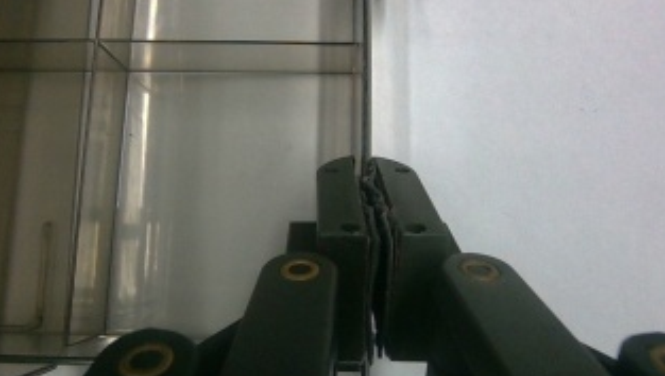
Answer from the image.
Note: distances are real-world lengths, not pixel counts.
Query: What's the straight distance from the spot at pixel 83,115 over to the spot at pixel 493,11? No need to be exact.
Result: Approximately 5 in
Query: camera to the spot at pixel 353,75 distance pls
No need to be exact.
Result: Approximately 5 in
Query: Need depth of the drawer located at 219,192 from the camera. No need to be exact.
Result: Approximately 5 in
